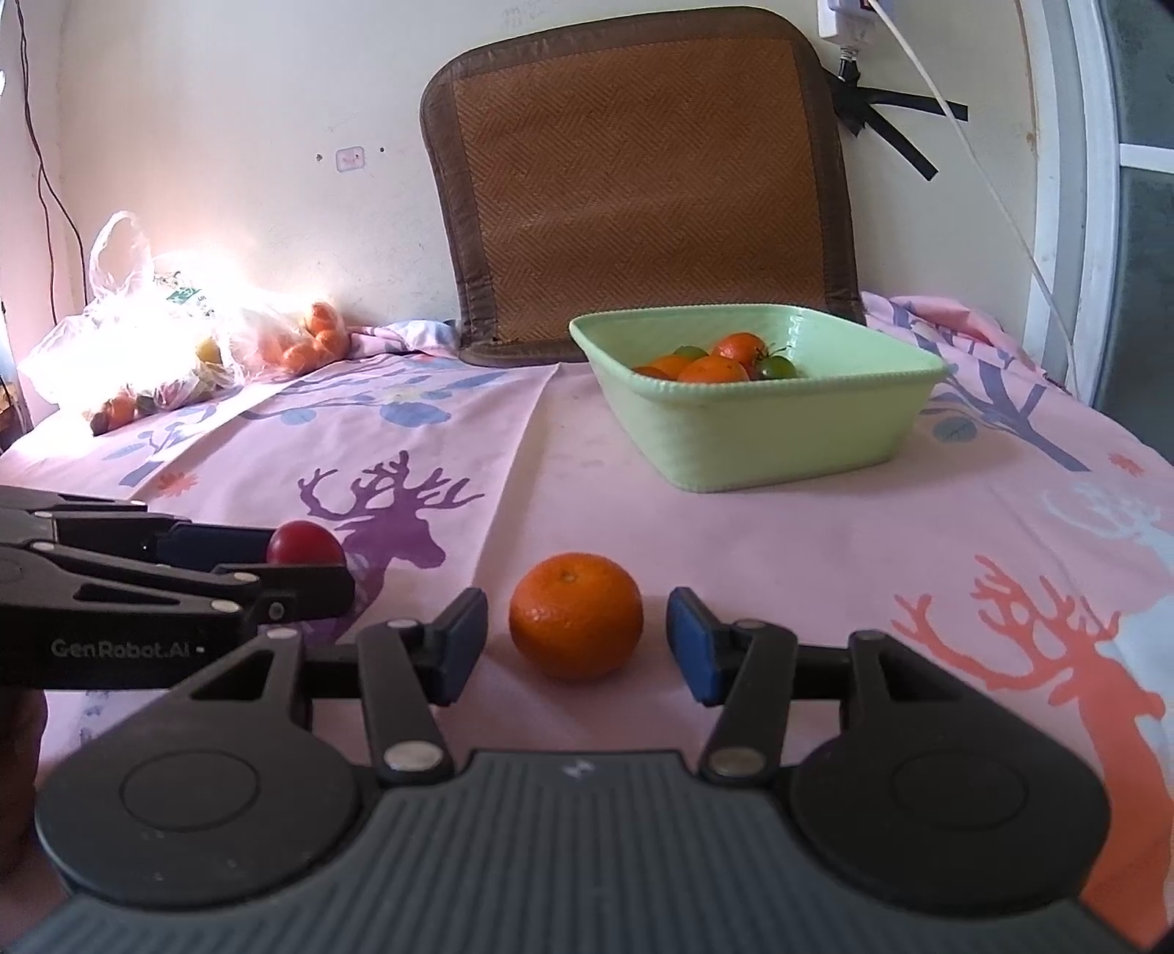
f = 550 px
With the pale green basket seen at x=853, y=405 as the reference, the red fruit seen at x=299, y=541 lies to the left in the picture.
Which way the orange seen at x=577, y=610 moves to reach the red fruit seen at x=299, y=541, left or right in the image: left.
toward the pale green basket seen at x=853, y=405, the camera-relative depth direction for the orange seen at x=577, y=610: farther
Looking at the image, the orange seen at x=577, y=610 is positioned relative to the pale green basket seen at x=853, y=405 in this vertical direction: down.
